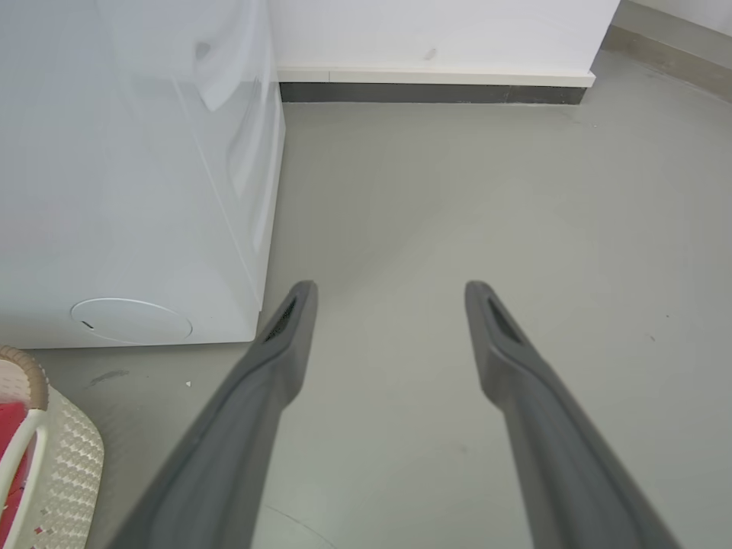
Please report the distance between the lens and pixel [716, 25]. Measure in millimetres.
1058
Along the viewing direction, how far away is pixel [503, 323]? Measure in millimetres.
92
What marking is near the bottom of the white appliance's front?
An oval outline
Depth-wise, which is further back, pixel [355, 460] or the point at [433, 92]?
point at [433, 92]
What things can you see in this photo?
A glossy white appliance, part of a basket with something red in it, a grey floor, white walls and two grey gripper fingers.
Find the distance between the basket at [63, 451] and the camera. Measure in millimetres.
317
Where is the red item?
It is inside the basket at the lower left.
